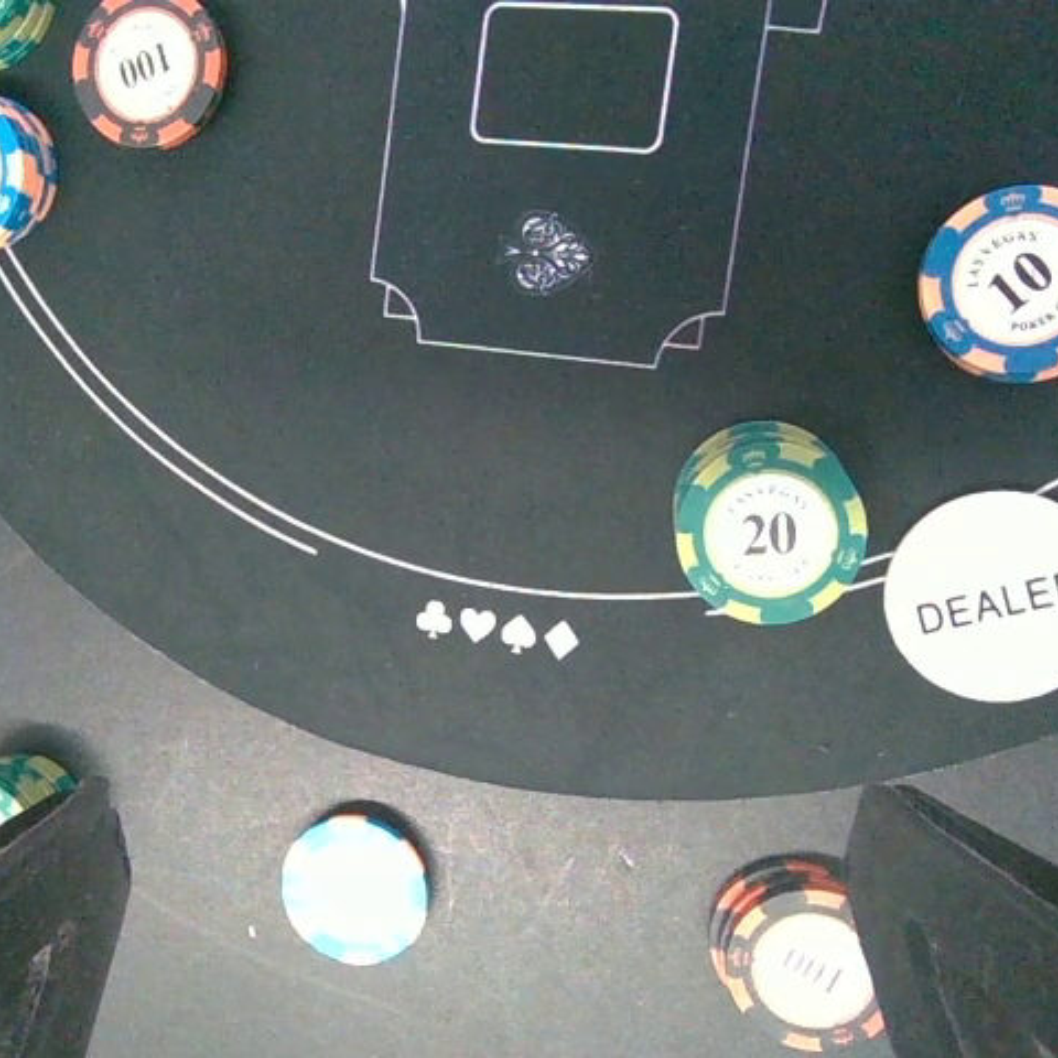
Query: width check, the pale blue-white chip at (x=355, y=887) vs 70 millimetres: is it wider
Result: No.
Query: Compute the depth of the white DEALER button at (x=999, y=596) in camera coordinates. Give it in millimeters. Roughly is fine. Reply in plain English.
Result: The z-distance from the camera to the white DEALER button at (x=999, y=596) is 190 millimetres.
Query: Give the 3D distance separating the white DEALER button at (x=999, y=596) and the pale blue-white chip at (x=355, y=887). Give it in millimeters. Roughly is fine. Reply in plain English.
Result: The real-world distance between the white DEALER button at (x=999, y=596) and the pale blue-white chip at (x=355, y=887) is approximately 171 millimetres.
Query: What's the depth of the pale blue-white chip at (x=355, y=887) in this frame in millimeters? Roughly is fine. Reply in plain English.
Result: The range from the camera to the pale blue-white chip at (x=355, y=887) is 225 millimetres.
